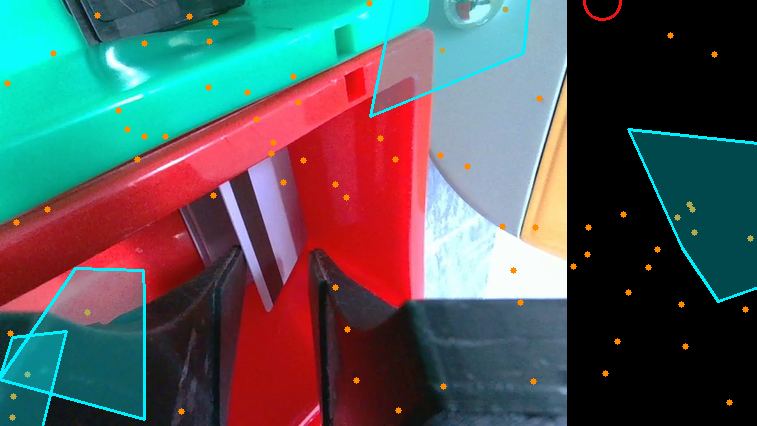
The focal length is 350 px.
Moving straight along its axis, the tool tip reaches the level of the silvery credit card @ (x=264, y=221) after 1.7 cm.
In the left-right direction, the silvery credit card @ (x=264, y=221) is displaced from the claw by 0.9 cm left.
